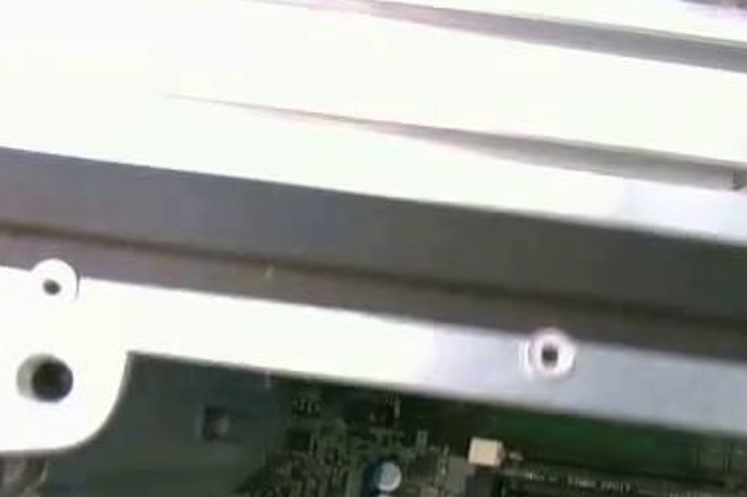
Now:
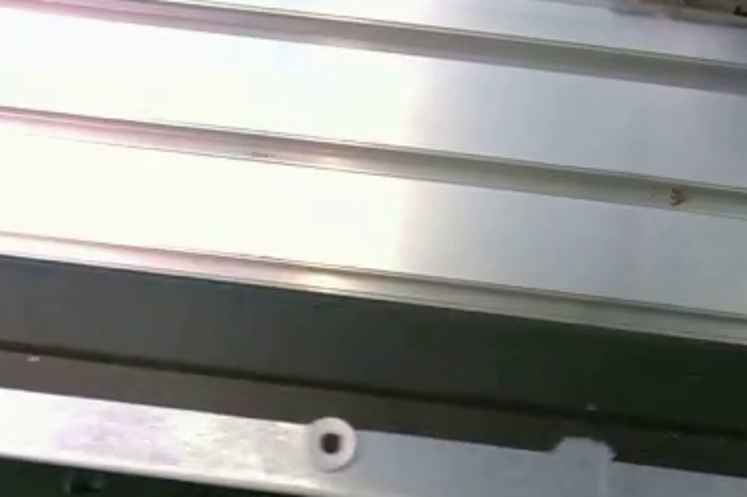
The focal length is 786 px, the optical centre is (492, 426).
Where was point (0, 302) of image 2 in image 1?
[242, 218]
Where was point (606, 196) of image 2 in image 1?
[670, 178]
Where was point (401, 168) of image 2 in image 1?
[470, 148]
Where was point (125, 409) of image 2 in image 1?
[356, 320]
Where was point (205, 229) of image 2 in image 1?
hidden
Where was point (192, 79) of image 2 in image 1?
[267, 58]
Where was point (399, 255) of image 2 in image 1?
hidden
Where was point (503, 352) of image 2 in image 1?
[715, 271]
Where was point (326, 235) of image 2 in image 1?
hidden
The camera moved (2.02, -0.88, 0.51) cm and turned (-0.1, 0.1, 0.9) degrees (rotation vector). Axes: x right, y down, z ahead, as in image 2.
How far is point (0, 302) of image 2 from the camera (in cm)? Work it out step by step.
Match in image 1: (242, 218)
Lens distortion: small
Without the rotation = (242, 218) rotated by (0.1, -0.1, -0.9) degrees = (237, 220)
Parallax in x = 237 - 0 = 237 px
Pixels from centre = 237 - 492 = -255 px
Depth = (focal length · move right - pixels from centre · move ahead) / parallax = (786 · 2.02 - (-255) · 0.51) / 237 = (1587.72 - (-130.05)) / 237 = 1717.77 / 237 = 7.2 cm
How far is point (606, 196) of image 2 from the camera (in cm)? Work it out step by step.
Match in image 1: (670, 178)
Lens distortion: small
Without the rotation = (670, 178) rotated by (0.1, -0.1, -0.9) degrees = (665, 174)
Parallax in x = 665 - 606 = 59 px
Pixels from centre = 665 - 492 = 173 px
Depth = (focal length · move right - pixels from centre · move ahead) / parallax = (786 · 2.02 - 173 · 0.51) / 59 = (1587.72 - 88.23) / 59 = 1499.49 / 59 = 25.4 cm
